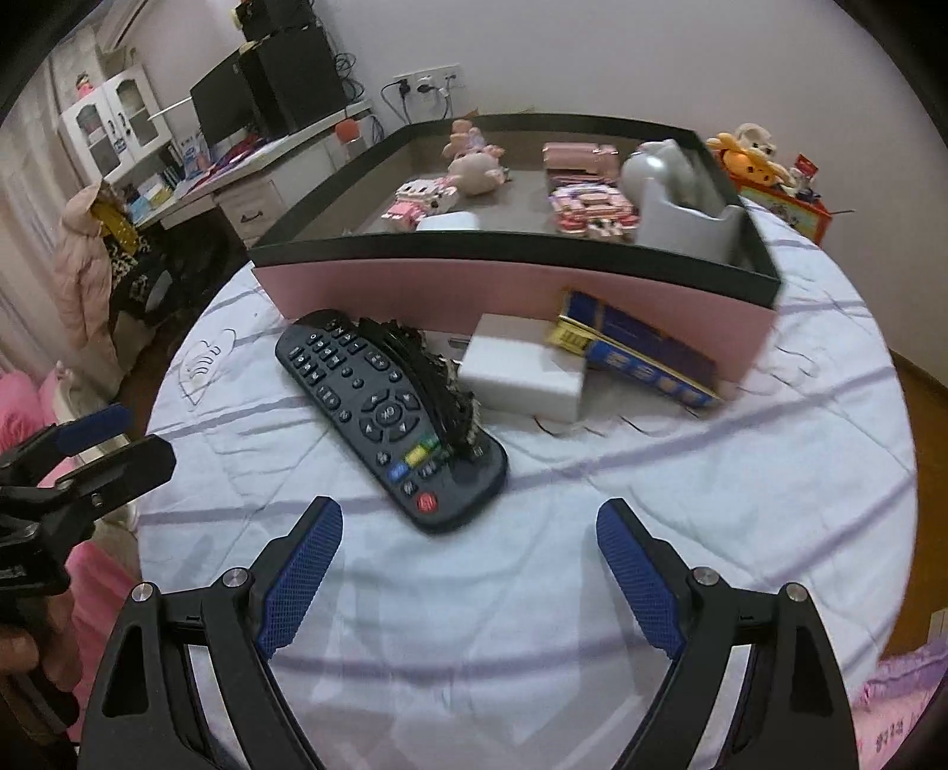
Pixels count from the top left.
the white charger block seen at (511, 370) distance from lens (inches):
5.7
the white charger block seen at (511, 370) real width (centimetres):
5.0
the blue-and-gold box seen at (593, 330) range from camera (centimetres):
12.7
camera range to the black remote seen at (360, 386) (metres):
0.162
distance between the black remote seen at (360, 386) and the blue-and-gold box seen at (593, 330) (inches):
4.1
